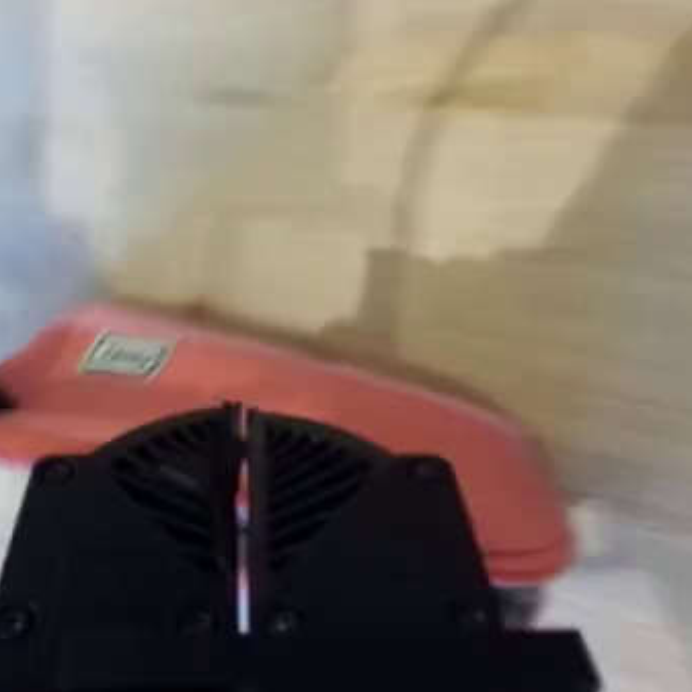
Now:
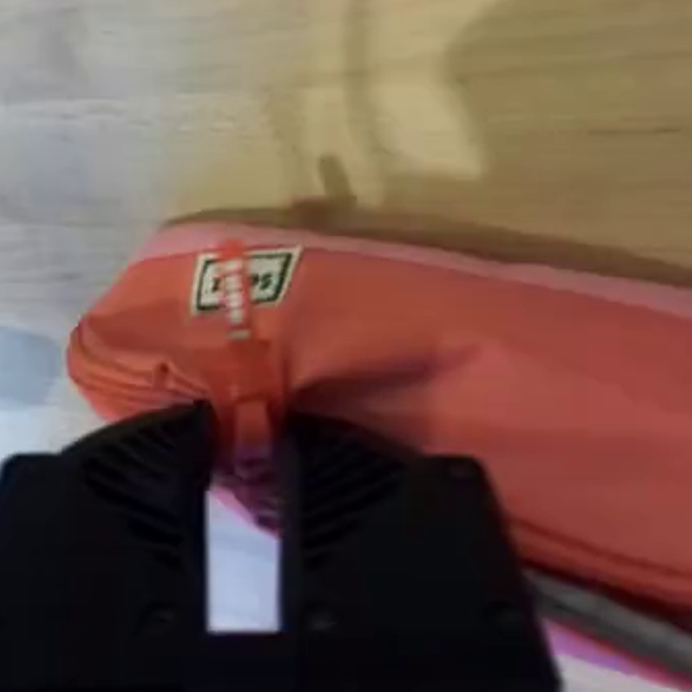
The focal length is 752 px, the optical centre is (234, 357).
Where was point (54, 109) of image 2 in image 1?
[14, 198]
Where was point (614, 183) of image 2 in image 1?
[403, 316]
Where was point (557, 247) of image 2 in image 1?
[364, 358]
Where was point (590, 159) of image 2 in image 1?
[387, 296]
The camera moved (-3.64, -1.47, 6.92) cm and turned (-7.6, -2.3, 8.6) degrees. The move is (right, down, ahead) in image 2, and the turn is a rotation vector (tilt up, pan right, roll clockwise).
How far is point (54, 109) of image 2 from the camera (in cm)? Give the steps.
In image 1: (14, 198)
Lens distortion: small
Without the rotation = (14, 198) rotated by (7.6, 2.3, -8.6) degrees = (10, 127)
Parallax in x = 10 − 54 = -44 px
Pixels from centre = 10 − 234 = -224 px
Depth = (focal length × move right − pixels from centre × move ahead) ÷ parallax = (752 × (-3.64) − (-224) × 6.92) ÷ (-44) = (-2737.28 − (-1550.08)) ÷ (-44) = -1187.2 ÷ (-44) = 27.0 cm
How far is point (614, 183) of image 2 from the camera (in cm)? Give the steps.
In image 1: (403, 316)
Lens distortion: small
Without the rotation = (403, 316) rotated by (7.6, 2.3, -8.6) degrees = (423, 186)
Parallax in x = 423 − 614 = -191 px
Pixels from centre = 423 − 234 = 189 px
Depth = (focal length × move right − pixels from centre × move ahead) ÷ parallax = (752 × (-3.64) − 189 × 6.92) ÷ (-191) = (-2737.28 − 1307.88) ÷ (-191) = -4045.16 ÷ (-191) = 21.2 cm
